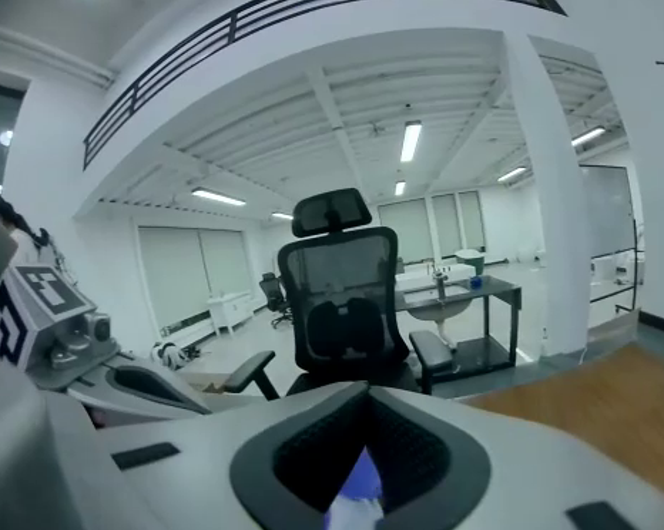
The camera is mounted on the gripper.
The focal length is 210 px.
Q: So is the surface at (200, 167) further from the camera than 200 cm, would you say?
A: Yes.
